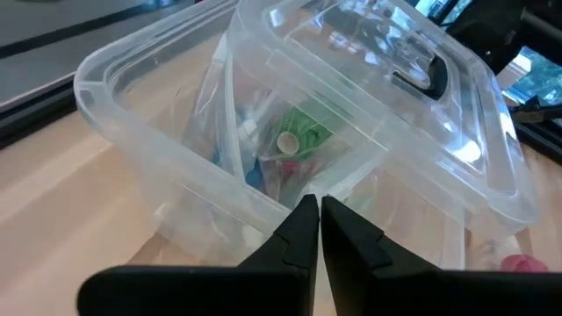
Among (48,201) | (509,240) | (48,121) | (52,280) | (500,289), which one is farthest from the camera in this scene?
(509,240)

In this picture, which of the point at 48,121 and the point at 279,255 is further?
the point at 48,121

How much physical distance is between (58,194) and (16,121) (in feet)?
0.25

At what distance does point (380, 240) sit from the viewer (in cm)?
6.9

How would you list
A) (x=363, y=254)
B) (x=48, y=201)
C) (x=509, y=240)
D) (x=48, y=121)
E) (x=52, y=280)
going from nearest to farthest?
1. (x=363, y=254)
2. (x=52, y=280)
3. (x=48, y=201)
4. (x=48, y=121)
5. (x=509, y=240)

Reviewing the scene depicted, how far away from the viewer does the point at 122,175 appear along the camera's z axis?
0.25 metres

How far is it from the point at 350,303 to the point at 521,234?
1.460 ft

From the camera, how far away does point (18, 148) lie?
9.20 inches

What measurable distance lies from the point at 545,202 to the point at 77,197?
2.047ft

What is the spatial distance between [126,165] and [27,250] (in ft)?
0.30

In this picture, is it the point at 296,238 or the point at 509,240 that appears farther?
the point at 509,240

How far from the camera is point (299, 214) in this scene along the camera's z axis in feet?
0.28

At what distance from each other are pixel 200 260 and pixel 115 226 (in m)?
0.07

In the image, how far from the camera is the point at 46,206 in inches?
8.53

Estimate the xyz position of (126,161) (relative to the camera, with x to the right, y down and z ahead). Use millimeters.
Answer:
(-144, 1, 258)

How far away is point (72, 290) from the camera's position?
0.19m

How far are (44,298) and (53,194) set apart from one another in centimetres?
7.8

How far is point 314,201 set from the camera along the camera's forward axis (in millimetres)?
99

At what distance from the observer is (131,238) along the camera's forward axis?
224 millimetres

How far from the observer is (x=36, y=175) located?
0.23m

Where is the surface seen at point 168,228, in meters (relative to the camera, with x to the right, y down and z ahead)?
(-0.097, 0.057, 0.239)

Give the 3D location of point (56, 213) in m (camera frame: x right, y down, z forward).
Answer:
(-0.175, 0.041, 0.216)

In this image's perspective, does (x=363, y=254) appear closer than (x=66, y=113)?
Yes
